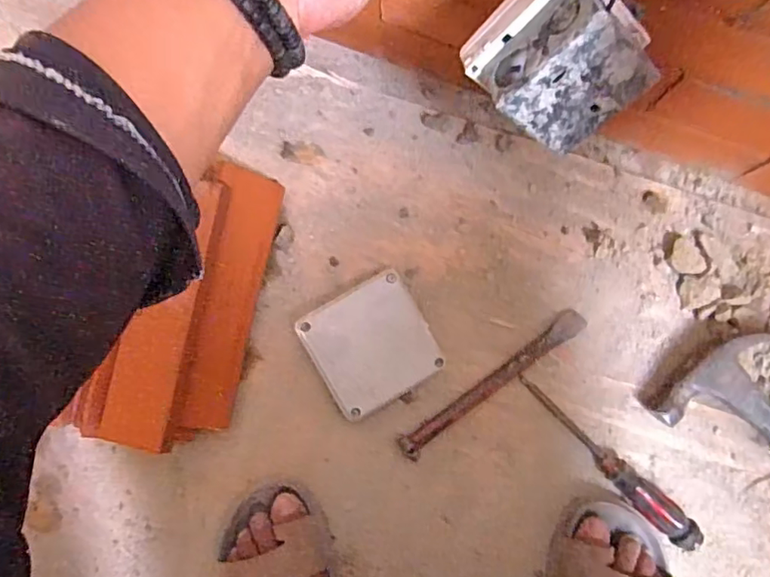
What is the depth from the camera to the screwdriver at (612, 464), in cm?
51.1
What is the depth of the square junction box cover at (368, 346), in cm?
50.3
